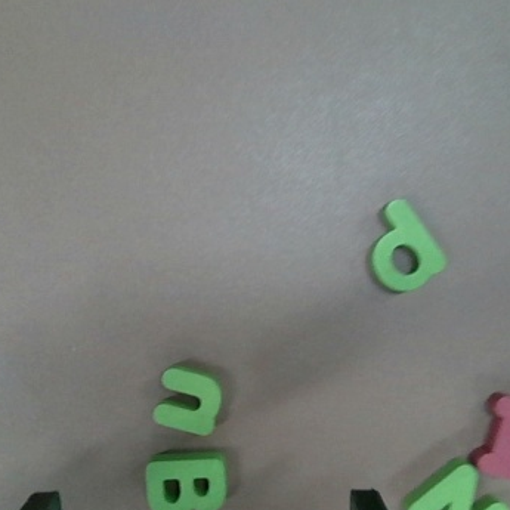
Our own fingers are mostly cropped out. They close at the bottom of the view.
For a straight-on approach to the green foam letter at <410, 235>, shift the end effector 7.4 cm right and 7.7 cm up.
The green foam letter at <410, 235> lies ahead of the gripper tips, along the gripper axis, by 6.0 cm.
